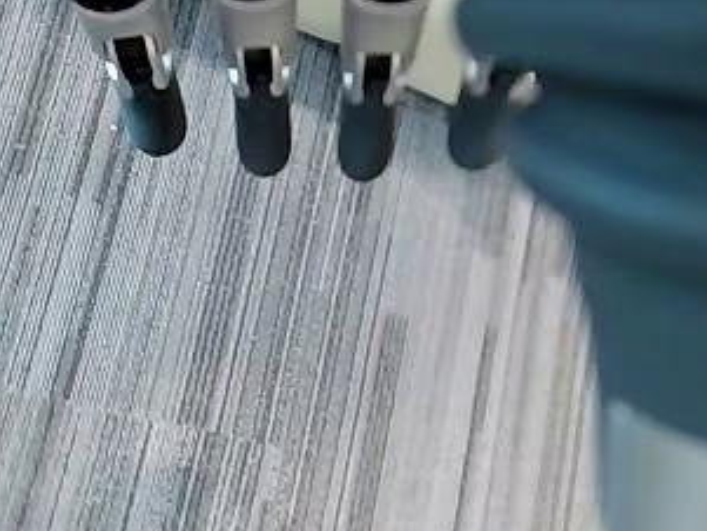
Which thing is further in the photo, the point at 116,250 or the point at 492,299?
the point at 492,299

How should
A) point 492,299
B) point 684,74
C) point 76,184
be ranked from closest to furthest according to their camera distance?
point 684,74
point 76,184
point 492,299

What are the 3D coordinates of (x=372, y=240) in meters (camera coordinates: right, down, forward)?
(0.018, -0.024, 0.729)

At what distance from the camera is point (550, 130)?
5.1 cm

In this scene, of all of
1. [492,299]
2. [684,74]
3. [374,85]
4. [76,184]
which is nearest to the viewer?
[684,74]

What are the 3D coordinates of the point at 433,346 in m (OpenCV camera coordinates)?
(0.082, 0.084, 0.752)

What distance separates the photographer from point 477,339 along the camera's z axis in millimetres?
780

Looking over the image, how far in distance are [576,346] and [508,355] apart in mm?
106

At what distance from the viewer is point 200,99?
66.5 cm

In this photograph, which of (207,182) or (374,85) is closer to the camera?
(374,85)

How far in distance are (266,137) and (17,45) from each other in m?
0.51

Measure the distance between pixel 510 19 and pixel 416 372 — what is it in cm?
70.1

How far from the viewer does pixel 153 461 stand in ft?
2.01

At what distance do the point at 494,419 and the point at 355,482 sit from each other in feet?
0.58

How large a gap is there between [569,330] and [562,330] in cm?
1.2

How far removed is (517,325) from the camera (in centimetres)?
81.1

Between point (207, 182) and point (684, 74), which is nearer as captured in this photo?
point (684, 74)

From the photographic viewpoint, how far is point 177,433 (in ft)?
2.05

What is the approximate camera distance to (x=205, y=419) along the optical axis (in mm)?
637

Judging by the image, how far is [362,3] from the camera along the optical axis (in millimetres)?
132

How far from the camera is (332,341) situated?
0.70 metres

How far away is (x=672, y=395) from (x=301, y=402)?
645 millimetres

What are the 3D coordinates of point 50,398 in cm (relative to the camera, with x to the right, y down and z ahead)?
(-23.9, 10.5, 58.7)
